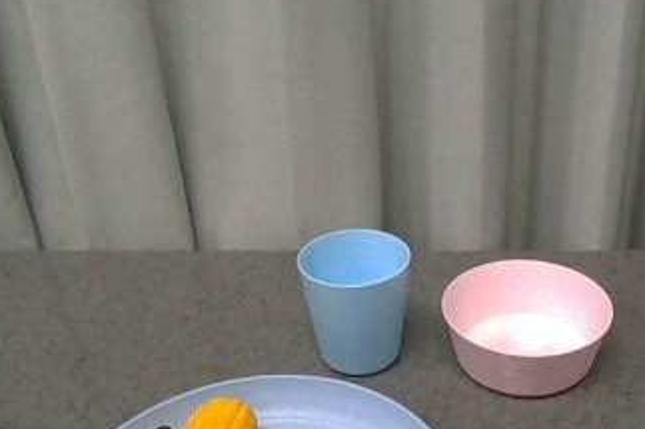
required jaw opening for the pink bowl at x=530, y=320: 11.2 cm
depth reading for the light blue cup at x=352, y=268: 57.9 cm
